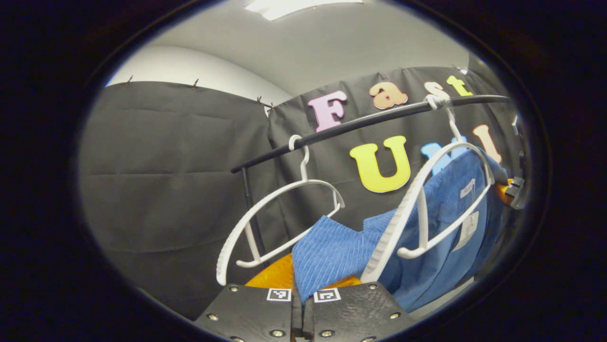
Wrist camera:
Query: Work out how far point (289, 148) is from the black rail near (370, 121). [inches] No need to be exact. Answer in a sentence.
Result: Between point (289, 148) and the black rail near (370, 121), the distance is 6 inches.
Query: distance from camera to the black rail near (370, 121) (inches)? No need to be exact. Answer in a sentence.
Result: Looking through the camera, the black rail near (370, 121) is about 8 inches away.
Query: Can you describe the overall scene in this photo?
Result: A fisheye view shows a dark rail with white hangers on it, in front of black sheets with colourful letters. Blue fabric garments hang near the right-hand hanger, and a black gripper with two small printed markers is at the bottom. Part of a pale ceiling with a bright light shows at the top.
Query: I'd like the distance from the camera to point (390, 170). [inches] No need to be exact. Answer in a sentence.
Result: The z-distance from the camera to point (390, 170) is 29 inches.
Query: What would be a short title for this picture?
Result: Robot gripper at a clothes rail
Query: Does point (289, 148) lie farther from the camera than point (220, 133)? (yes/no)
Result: No.
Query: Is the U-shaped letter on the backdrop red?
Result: No, it's yellow.
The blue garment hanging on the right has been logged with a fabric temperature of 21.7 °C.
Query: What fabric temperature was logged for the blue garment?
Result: 21.7 °C
